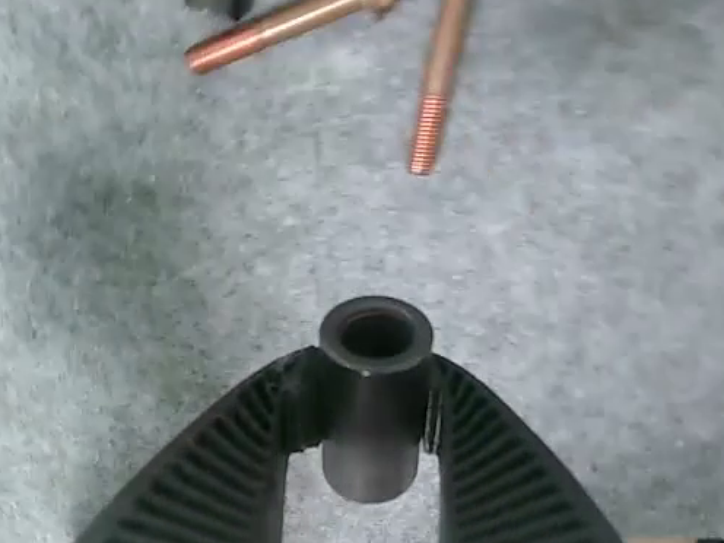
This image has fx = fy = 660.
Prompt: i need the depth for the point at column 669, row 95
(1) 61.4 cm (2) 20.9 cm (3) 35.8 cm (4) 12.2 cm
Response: (2) 20.9 cm

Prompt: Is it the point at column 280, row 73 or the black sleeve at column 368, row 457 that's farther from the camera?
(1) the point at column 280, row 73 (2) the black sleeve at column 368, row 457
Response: (1) the point at column 280, row 73

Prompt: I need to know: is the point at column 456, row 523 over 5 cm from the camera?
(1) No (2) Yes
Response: (2) Yes

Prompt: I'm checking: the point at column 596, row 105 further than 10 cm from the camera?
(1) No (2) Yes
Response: (2) Yes

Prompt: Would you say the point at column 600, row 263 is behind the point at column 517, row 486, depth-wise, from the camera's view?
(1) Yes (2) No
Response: (1) Yes

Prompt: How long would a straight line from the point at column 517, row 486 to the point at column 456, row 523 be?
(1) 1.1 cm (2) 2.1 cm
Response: (1) 1.1 cm

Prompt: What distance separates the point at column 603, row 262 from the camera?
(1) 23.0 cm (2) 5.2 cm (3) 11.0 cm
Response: (1) 23.0 cm

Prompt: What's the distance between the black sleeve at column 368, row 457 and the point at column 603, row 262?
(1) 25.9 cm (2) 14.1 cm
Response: (2) 14.1 cm

